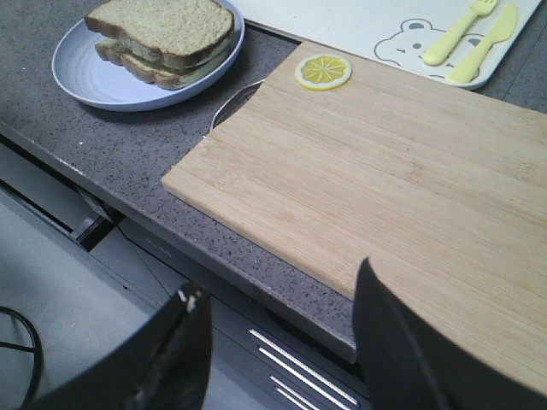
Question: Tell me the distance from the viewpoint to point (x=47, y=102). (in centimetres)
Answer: 49.2

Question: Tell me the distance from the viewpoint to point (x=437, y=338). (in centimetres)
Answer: 8.1

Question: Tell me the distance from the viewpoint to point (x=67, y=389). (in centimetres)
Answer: 6.8

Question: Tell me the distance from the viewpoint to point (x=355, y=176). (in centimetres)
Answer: 35.7

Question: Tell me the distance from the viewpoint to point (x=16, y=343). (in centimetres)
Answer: 122.7

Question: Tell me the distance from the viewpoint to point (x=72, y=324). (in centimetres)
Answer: 124.5

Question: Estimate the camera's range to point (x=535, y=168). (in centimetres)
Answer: 34.1

